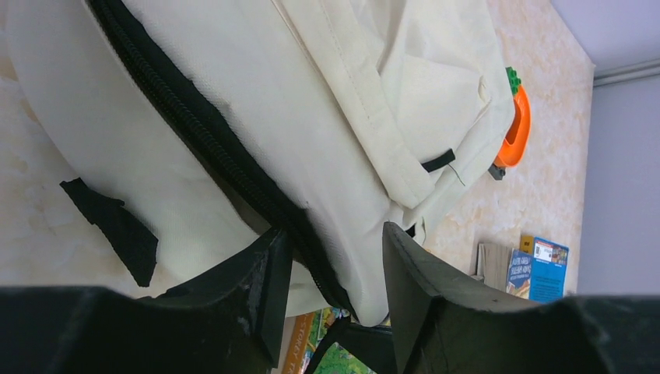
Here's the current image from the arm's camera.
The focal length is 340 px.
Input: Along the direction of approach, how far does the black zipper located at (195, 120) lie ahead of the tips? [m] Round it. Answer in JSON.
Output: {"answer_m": 0.04}
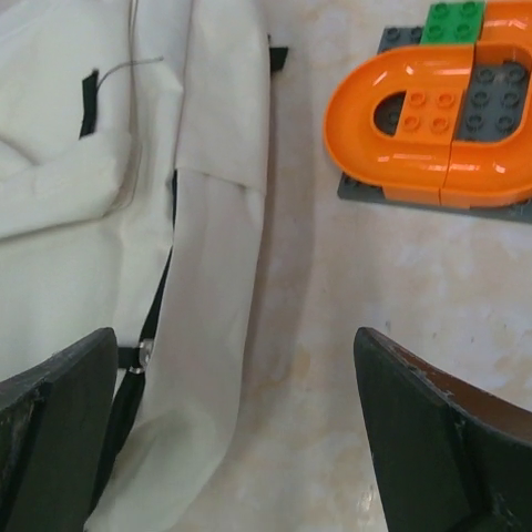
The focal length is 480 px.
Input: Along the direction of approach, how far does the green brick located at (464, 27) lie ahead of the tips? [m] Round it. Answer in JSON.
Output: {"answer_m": 0.21}
